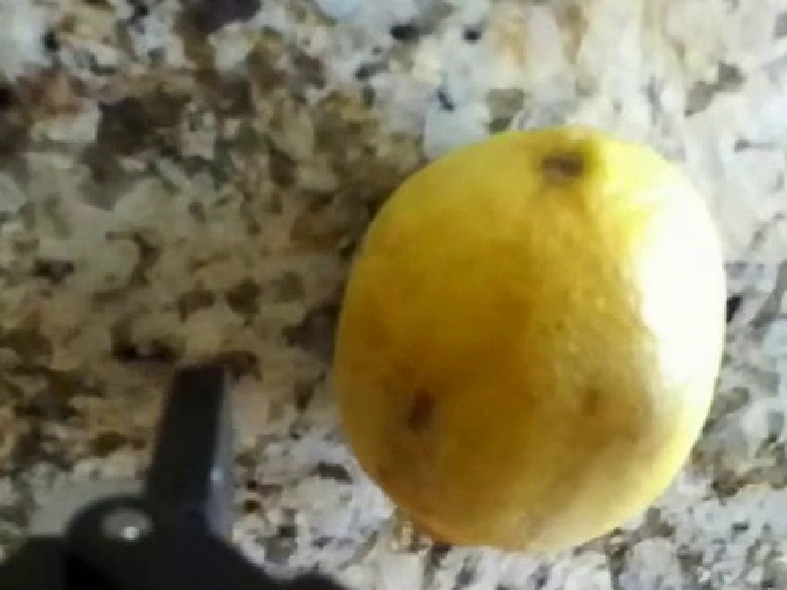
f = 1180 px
- the lemon grip opening: 5.7 centimetres
- the lemon depth (from camera): 16.2 centimetres
